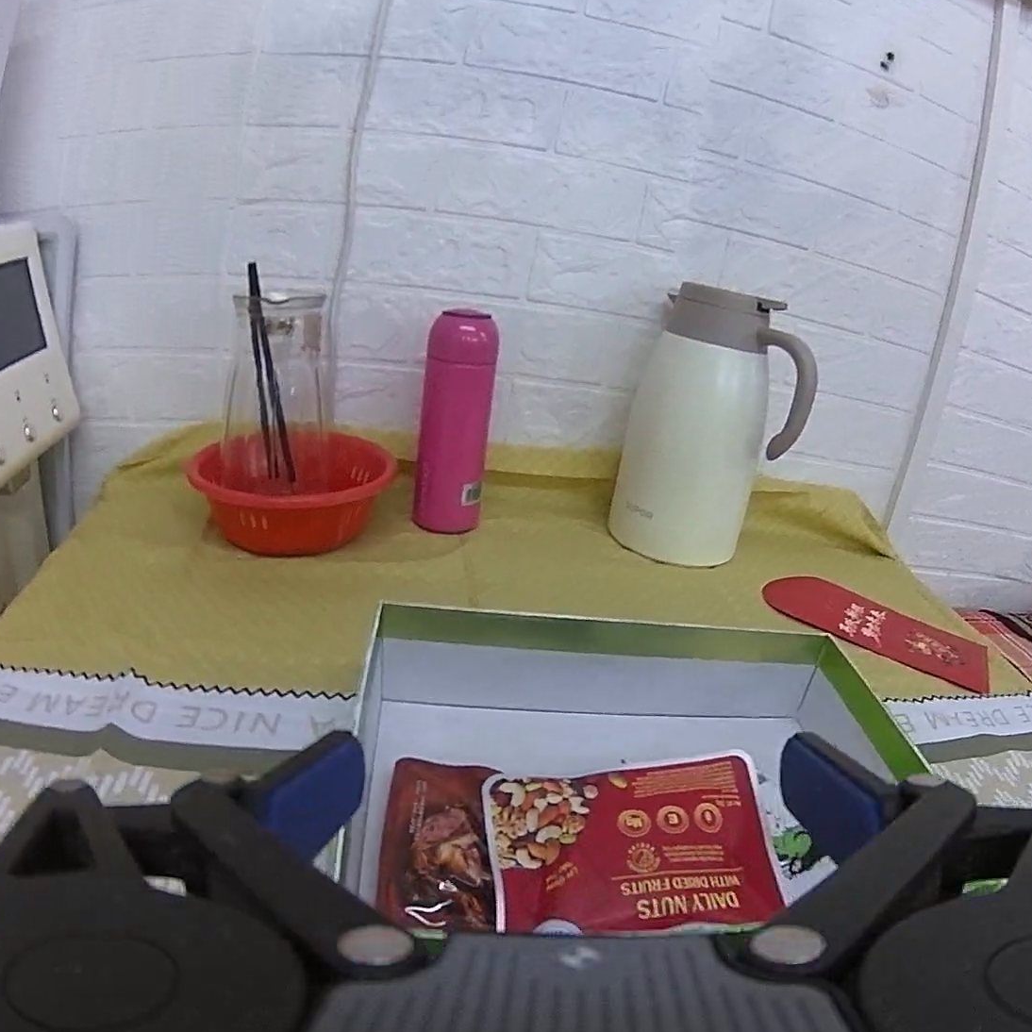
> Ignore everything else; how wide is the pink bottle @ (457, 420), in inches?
Approximately 2.5 inches.
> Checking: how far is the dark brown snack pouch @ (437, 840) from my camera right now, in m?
That's 0.302 metres.
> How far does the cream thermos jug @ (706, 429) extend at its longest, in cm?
I'd put the cream thermos jug @ (706, 429) at 26.6 centimetres.
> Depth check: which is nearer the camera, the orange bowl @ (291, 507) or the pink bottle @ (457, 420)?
The nearer one is the orange bowl.
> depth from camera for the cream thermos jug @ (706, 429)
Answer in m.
0.618 metres or so.
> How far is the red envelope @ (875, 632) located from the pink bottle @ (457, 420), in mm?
It's about 421 millimetres.
